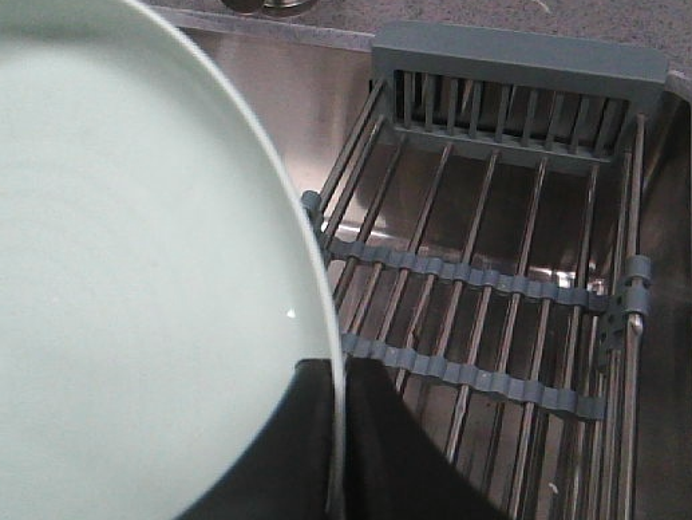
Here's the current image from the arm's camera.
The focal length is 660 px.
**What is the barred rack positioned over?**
The barred rack is over a shiny metal sink basin.

**Compare the depth of the spot at (636,314) and the spot at (584,178). Which is farther?**
the spot at (584,178)

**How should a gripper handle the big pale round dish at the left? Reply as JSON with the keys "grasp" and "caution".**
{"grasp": "hold it firmly by the rim", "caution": "move slowly and avoid knocking it, as it may be breakable"}

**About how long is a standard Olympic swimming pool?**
A standard Olympic swimming pool is 50 metres long.

**Which one is deeper in the image, the spot at (362,58) or the steel-barred drying rack at pixel (503,279)?**
the spot at (362,58)

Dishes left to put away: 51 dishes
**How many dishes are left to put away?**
There are 51 dishes left to put away.

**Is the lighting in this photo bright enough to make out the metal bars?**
Yes, there is enough light to see the metal bars clearly.

